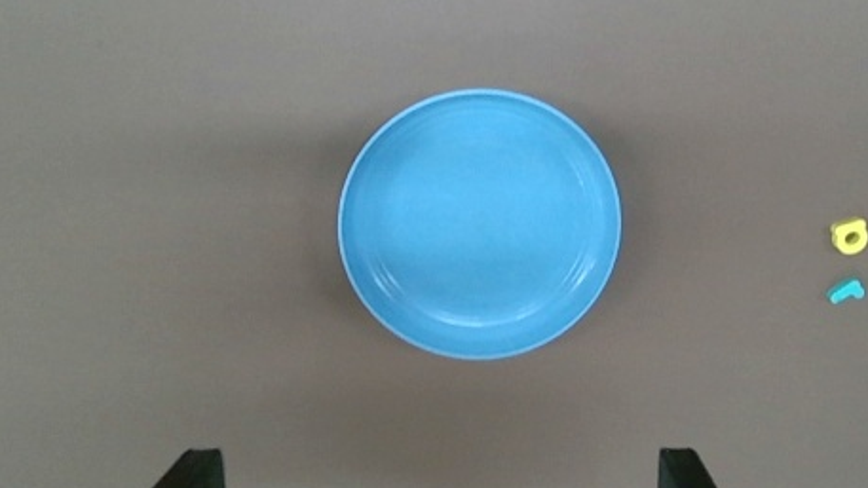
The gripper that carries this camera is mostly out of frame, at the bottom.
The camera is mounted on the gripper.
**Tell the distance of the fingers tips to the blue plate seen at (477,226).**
roughly 37.3 cm

